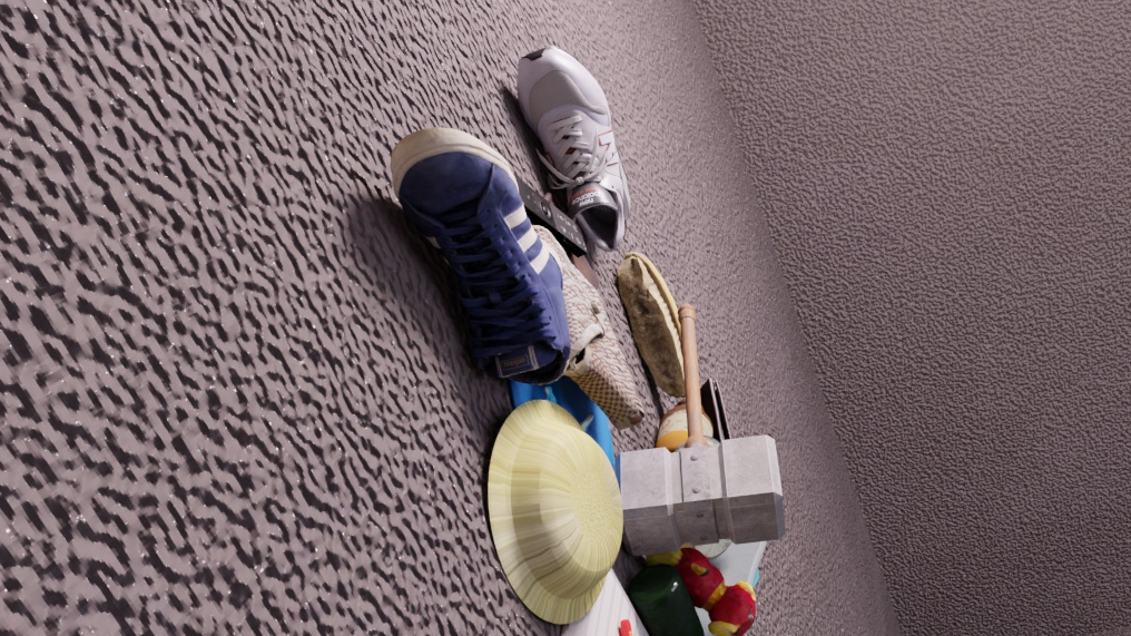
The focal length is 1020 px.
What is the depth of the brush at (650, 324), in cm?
128.7
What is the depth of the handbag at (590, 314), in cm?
95.5
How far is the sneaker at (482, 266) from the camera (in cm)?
78.0
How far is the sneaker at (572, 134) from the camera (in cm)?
111.4
